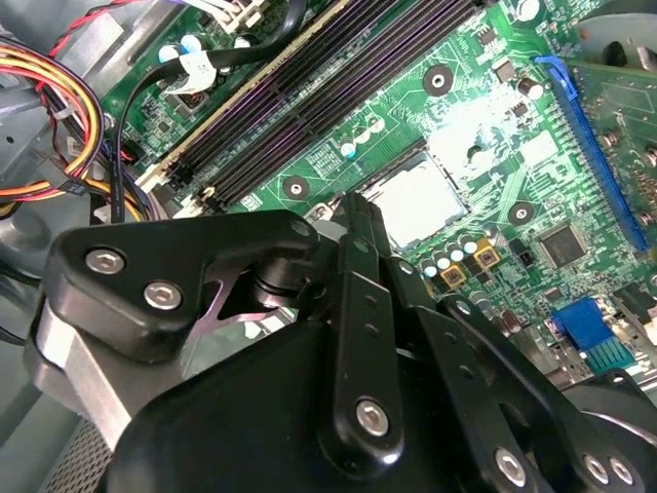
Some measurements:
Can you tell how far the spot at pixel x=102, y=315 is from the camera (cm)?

6.8 cm.

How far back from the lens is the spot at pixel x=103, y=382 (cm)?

6.7 cm.

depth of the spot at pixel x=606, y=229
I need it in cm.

19.5 cm.

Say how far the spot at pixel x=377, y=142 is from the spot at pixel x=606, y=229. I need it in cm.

12.1 cm.

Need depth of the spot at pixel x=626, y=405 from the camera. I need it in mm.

161 mm.

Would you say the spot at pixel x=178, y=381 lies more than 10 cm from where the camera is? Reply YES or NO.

NO.

